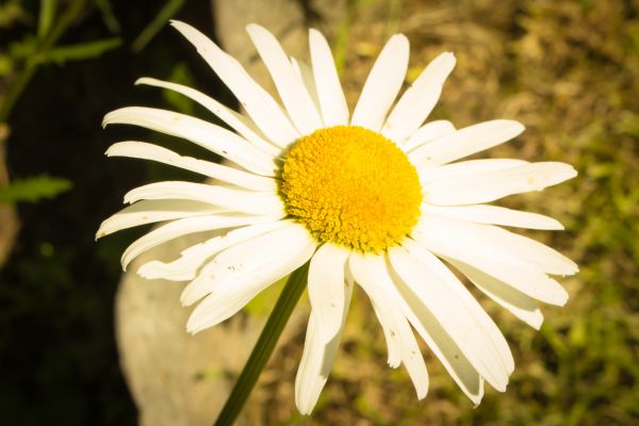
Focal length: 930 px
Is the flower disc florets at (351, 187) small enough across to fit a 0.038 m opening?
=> yes
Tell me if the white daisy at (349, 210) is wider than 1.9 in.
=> yes
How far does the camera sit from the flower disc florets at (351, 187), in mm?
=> 124 mm
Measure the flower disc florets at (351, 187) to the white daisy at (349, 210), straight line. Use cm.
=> 0.3 cm
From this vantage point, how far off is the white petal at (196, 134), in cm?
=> 12.5 cm
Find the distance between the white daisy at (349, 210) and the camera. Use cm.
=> 12.3 cm
